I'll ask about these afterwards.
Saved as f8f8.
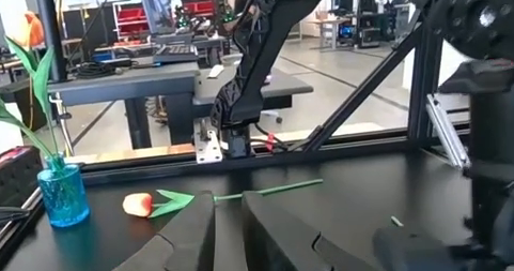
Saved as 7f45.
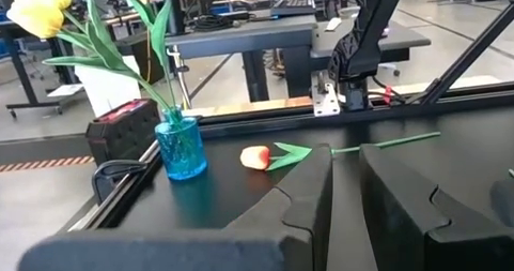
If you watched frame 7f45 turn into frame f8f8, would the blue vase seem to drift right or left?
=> left
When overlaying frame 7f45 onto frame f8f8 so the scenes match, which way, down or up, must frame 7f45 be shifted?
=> down
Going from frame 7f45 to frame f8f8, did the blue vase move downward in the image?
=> yes
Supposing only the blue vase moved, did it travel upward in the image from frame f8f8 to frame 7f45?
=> yes
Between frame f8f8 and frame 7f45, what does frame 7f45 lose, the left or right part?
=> right
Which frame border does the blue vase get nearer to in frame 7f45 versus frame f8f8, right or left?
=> right
